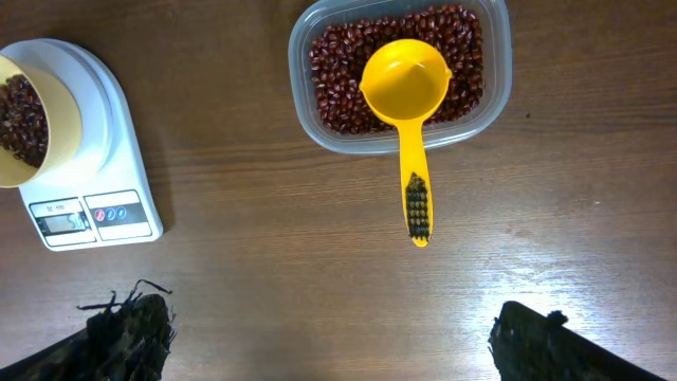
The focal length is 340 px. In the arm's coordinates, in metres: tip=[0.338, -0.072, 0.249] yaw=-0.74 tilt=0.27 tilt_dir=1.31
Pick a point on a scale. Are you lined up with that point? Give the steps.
Scale: pixel (88, 200)
Going straight down, the gripper lands at: (370, 177)
Gap right in the image ~ -0.309 m
Gap up in the image ~ -0.030 m
Image right, in the arm's axes = (cos(yaw), sin(yaw)) = (cos(-0.74), sin(-0.74)) = (0.738, -0.674)
Image up, in the arm's axes = (-sin(yaw), cos(yaw)) = (0.674, 0.738)
Move = gap right * image right + gap up * image up = -0.309 * (0.738, -0.674) + (-0.030) * (0.674, 0.738) = (-0.248, 0.186) m
Goal = tip + move = (0.338, -0.072) + (-0.248, 0.186) = (0.090, 0.114) m
Distance to move = sqrt((-0.248)**2 + 0.186**2) = 0.310 m
Lined up (within 0.02 m)? 0.310 >= 0.02, so no
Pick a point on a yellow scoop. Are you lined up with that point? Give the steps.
Yellow scoop: pixel (407, 73)
Going straight down, the gripper lands at: (370, 177)
Gap right in the image ~ 0.029 m
Gap up in the image ~ 0.093 m
Image right, in the arm's axes = (cos(yaw), sin(yaw)) = (cos(-0.74), sin(-0.74)) = (0.738, -0.674)
Image up, in the arm's axes = (-sin(yaw), cos(yaw)) = (0.674, 0.738)
Move = gap right * image right + gap up * image up = 0.029 * (0.738, -0.674) + 0.093 * (0.674, 0.738) = (0.084, 0.049) m
Goal = tip + move = (0.338, -0.072) + (0.084, 0.049) = (0.422, -0.023) m
Distance to move = sqrt(0.084**2 + 0.049**2) = 0.097 m
Lined up (within 0.02 m)? 0.097 >= 0.02, so no
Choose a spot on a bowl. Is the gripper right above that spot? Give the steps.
Bowl: pixel (61, 111)
Going straight down, the gripper lands at: (370, 177)
Gap right in the image ~ -0.277 m
Gap up in the image ~ 0.064 m
Image right, in the arm's axes = (cos(yaw), sin(yaw)) = (cos(-0.74), sin(-0.74)) = (0.738, -0.674)
Image up, in the arm's axes = (-sin(yaw), cos(yaw)) = (0.674, 0.738)
Move = gap right * image right + gap up * image up = -0.277 * (0.738, -0.674) + 0.064 * (0.674, 0.738) = (-0.161, 0.234) m
Goal = tip + move = (0.338, -0.072) + (-0.161, 0.234) = (0.177, 0.162) m
Distance to move = sqrt((-0.161)**2 + 0.234**2) = 0.284 m
Lined up (within 0.02 m)? 0.284 >= 0.02, so no
